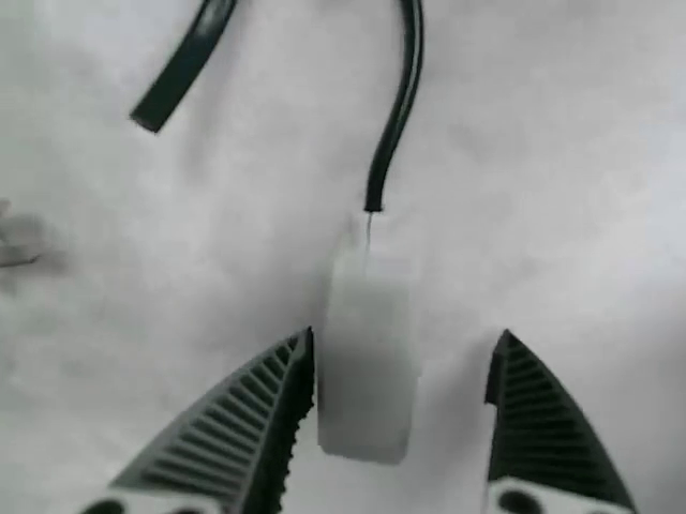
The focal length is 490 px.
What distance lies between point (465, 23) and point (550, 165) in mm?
34

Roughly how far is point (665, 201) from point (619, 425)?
0.074 metres

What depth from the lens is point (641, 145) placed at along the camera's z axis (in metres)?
0.099

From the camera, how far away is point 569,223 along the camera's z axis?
0.108m

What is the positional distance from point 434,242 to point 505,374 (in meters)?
0.032

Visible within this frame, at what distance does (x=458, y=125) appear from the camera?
0.097 m

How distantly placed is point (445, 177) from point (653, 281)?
0.059 meters

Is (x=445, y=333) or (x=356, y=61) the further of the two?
(x=445, y=333)

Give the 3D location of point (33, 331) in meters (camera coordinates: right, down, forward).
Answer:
(-0.076, 0.020, 0.124)

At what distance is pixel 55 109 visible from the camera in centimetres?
9.5

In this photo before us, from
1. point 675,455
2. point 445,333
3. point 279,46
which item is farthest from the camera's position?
point 675,455

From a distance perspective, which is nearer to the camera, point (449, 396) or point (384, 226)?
point (384, 226)

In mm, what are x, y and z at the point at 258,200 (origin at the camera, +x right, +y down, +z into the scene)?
(-16, -11, 105)

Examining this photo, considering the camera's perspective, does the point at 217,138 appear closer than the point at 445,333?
Yes

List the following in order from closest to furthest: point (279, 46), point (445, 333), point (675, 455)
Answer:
1. point (279, 46)
2. point (445, 333)
3. point (675, 455)

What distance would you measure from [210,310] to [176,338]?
1.4cm

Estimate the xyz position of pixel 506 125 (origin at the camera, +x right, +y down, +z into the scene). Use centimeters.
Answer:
(3.4, -2.5, 9.7)

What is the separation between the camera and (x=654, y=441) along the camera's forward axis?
0.148 meters

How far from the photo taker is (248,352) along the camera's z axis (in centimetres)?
12.8

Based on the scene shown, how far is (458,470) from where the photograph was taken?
0.506 ft

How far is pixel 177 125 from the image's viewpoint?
9.6 cm

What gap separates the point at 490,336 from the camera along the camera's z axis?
0.126 meters
